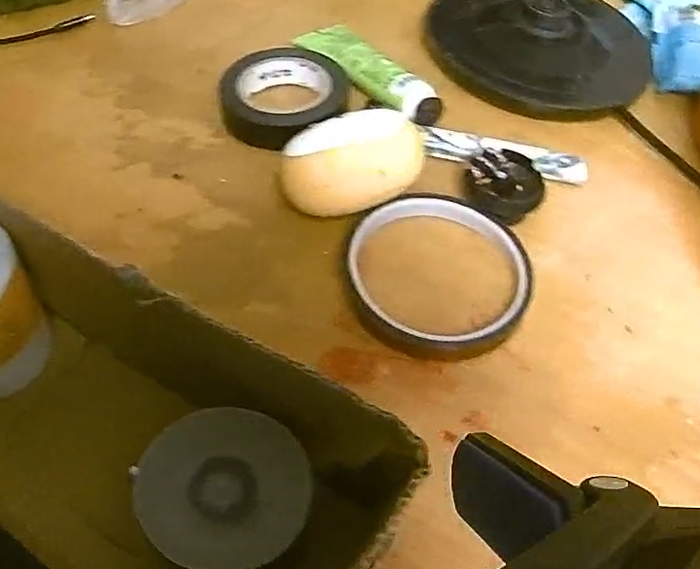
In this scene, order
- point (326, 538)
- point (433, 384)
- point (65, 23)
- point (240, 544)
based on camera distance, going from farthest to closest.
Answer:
point (65, 23) → point (433, 384) → point (326, 538) → point (240, 544)

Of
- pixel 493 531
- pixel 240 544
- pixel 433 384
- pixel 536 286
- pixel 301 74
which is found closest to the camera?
pixel 493 531

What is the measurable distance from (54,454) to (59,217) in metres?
0.139

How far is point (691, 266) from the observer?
1.137 ft

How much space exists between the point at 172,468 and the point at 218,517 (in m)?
0.023

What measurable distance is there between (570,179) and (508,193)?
0.049 m

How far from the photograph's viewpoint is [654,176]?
38.5cm

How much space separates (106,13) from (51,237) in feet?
0.958

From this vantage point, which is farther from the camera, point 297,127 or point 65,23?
point 65,23

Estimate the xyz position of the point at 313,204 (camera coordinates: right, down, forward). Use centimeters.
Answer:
(-1.7, -3.6, 33.0)

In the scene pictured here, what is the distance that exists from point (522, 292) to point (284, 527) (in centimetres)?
15.7

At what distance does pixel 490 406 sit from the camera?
0.979ft

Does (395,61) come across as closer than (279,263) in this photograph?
No

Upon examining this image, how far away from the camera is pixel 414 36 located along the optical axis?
1.503ft

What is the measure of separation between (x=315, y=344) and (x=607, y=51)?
272mm

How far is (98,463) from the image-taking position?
26.9cm

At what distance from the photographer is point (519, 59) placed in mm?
416

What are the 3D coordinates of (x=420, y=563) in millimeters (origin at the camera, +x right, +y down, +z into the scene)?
(29, 103, 257)

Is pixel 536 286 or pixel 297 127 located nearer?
pixel 536 286

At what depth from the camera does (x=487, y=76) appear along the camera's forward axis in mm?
407

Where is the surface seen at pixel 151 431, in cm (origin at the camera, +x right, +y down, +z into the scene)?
(-7.7, 5.9, 27.7)

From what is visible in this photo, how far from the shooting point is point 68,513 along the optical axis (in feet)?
0.840

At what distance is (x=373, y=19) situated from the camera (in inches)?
18.45
